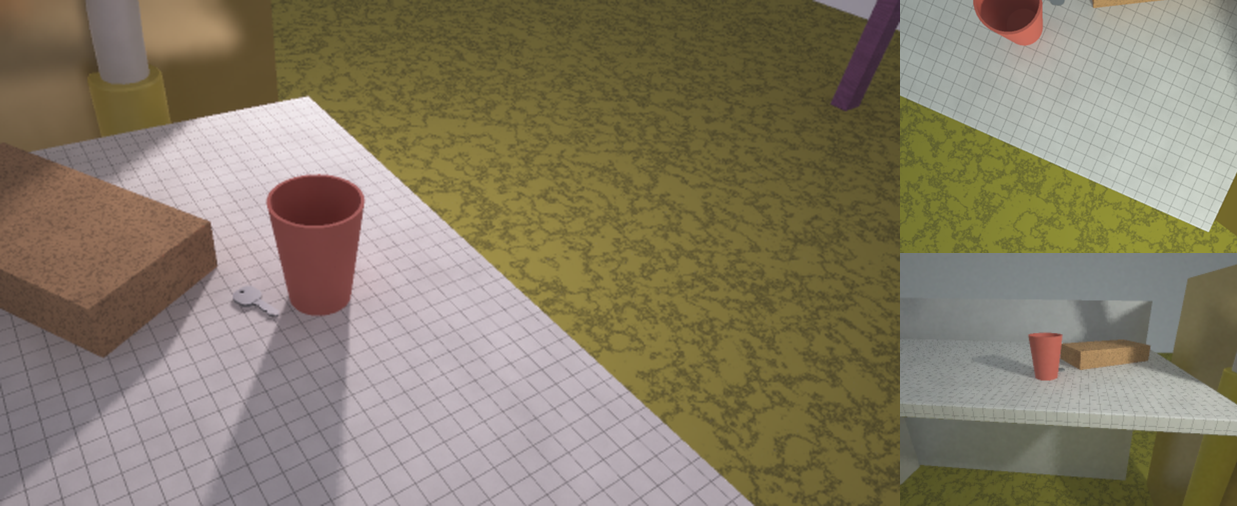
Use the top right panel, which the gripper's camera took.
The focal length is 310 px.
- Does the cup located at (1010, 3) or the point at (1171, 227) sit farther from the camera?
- The point at (1171, 227)
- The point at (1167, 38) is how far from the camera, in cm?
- ~44.9 cm
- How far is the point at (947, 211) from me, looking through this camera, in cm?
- ~134.4 cm
